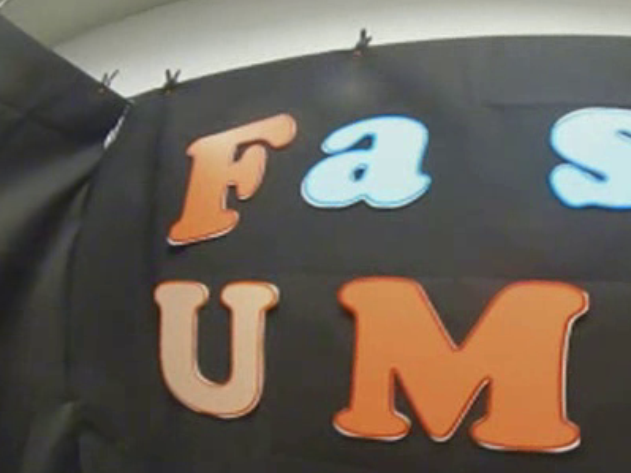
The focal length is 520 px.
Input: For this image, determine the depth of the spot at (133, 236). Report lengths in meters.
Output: Depth: 1.124 m.
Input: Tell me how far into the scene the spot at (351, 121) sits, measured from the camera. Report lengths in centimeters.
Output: Roughly 95.4 cm.
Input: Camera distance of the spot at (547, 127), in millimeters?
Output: The camera is 771 mm from the spot at (547, 127).
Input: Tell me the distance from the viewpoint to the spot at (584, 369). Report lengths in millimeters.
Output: Approximately 603 mm.
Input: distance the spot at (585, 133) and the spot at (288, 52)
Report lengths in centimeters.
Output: Around 161.0 cm, point to point.
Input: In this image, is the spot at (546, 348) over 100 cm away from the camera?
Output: nope
